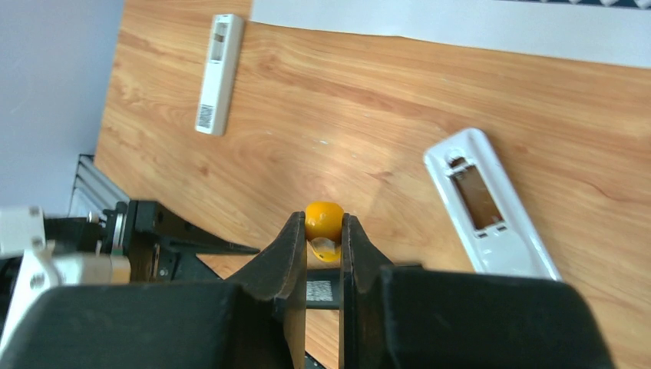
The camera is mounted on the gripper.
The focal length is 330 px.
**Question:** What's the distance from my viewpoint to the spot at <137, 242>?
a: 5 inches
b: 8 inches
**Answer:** b: 8 inches

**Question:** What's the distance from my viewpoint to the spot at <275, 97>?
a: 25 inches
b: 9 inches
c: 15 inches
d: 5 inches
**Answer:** c: 15 inches

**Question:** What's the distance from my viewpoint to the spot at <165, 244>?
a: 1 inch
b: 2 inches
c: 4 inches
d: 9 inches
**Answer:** d: 9 inches

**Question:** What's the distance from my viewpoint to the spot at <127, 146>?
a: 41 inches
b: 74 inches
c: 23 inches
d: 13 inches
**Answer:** c: 23 inches

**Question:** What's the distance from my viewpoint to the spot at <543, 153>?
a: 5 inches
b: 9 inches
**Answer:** b: 9 inches

